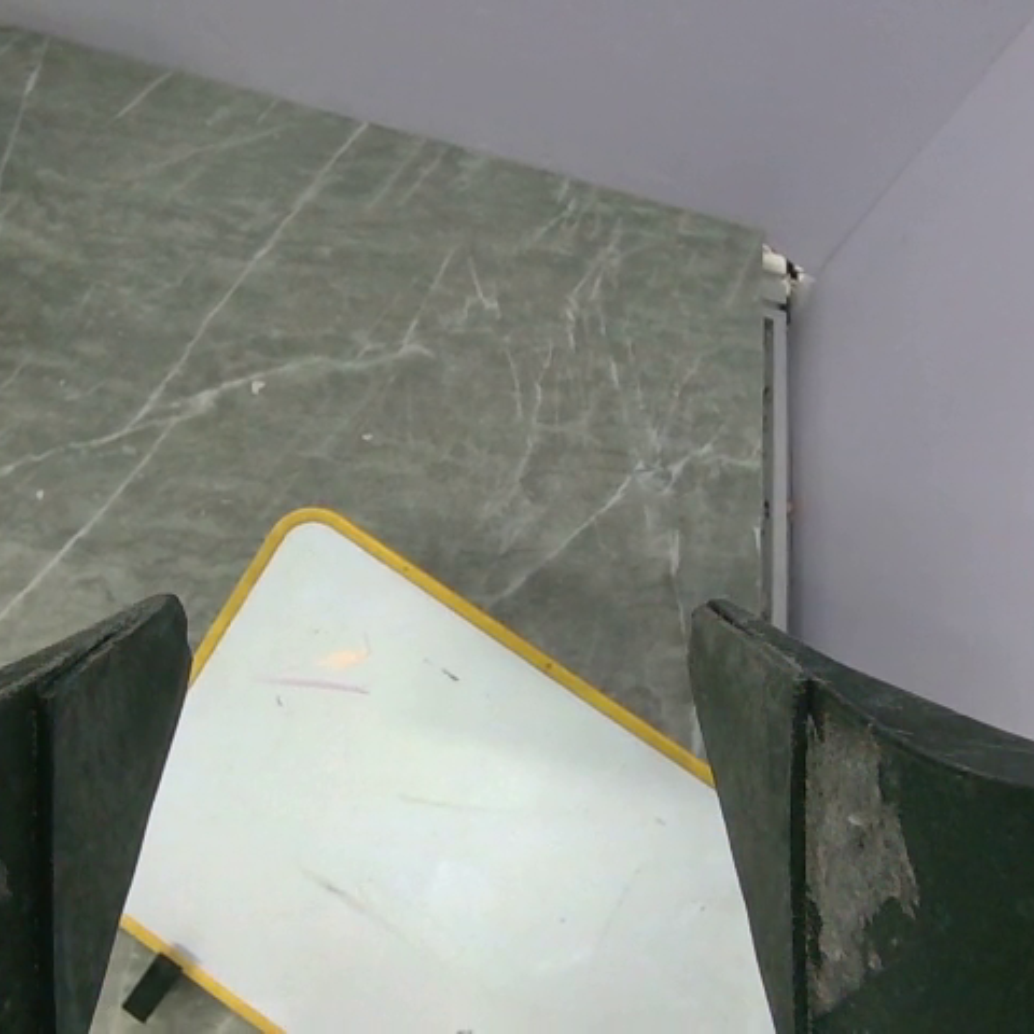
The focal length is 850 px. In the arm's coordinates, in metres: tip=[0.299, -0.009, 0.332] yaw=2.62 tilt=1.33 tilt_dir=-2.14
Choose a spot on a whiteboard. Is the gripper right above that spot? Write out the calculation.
Whiteboard: pixel (408, 839)
Spot straight below the gripper: (369, 782)
Offset right in the picture ≈ 0.018 m
Offset up in the picture ≈ -0.021 m
Picture right, in the arm's axes = (cos(yaw), sin(yaw)) = (cos(2.62), sin(2.62)) = (-0.867, 0.498)
Picture up, in the arm's axes = (-sin(yaw), cos(yaw)) = (-0.498, -0.867)
Move = offset right · picture right + offset up · picture up = 0.018 · (-0.867, 0.498) + (-0.021) · (-0.498, -0.867) = (-0.005, 0.027) m
New position = tip + move = (0.299, -0.009) + (-0.005, 0.027) = (0.294, 0.018) m
Distance to move = √((-0.005)² + 0.027²) = 0.027 m
Lined up (within 0.02 m)? 0.027 ≥ 0.02, so no
